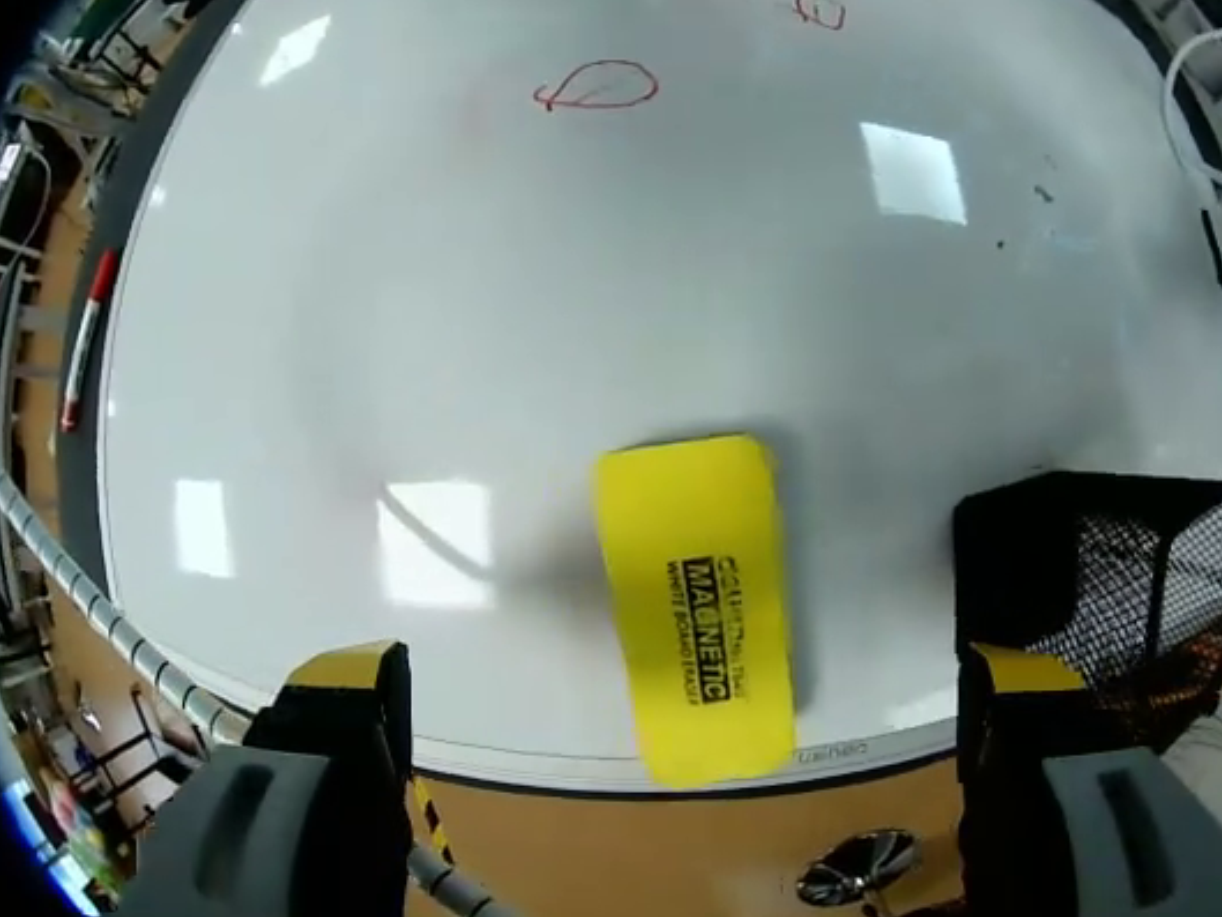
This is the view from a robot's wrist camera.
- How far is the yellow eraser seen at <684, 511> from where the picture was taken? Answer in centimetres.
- Approximately 13 centimetres.
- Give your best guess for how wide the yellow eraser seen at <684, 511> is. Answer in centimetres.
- Approximately 5 centimetres.
